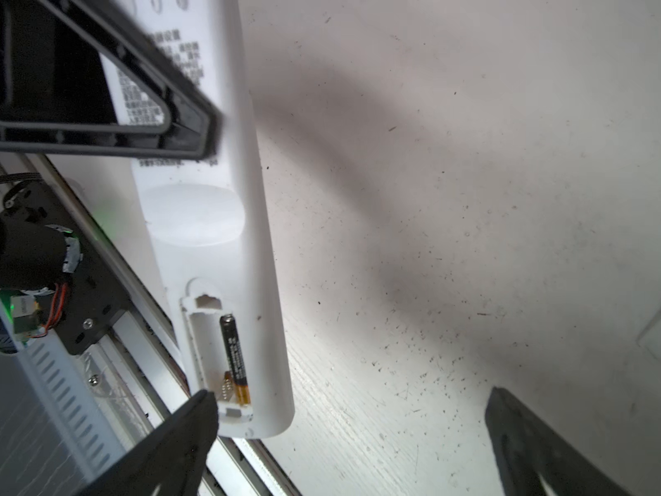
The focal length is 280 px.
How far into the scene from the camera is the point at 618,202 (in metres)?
0.22

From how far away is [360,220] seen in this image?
0.884 feet

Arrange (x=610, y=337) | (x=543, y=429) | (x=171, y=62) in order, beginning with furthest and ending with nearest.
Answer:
(x=610, y=337) > (x=171, y=62) > (x=543, y=429)

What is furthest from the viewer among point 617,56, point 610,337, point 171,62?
point 617,56

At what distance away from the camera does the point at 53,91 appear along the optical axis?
103 millimetres

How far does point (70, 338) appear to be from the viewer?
0.30 meters

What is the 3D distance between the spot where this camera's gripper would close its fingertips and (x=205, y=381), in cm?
7.9

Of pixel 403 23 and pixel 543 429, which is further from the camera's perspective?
pixel 403 23

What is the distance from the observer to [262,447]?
25.4 centimetres

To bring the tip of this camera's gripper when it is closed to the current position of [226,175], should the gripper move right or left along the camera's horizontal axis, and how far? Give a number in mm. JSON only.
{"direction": "left", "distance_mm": 43}

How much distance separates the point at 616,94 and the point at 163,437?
0.40 metres

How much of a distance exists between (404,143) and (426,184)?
0.05m

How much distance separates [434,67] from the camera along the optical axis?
0.935 ft

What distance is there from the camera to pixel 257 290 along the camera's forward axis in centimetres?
11.7

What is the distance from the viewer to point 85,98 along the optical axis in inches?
4.41

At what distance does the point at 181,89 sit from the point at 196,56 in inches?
0.45

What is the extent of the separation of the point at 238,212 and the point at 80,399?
316 mm

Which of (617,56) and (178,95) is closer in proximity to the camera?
(178,95)

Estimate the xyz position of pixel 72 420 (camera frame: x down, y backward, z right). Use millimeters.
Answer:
(154, -290, -245)

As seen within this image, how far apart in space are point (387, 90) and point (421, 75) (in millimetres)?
39

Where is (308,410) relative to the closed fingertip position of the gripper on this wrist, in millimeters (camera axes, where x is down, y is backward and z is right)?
(83, -152, -25)

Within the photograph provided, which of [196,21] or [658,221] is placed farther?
[658,221]

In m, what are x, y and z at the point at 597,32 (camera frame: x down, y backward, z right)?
(-0.204, -0.255, 0.269)

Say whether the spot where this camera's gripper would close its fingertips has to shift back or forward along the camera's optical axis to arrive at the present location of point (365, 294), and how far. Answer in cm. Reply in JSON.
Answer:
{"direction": "forward", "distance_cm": 16.0}

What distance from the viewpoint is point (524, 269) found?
0.23 m

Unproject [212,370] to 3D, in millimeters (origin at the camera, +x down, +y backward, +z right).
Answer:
(55, -139, -55)

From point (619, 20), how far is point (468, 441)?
15.85 inches
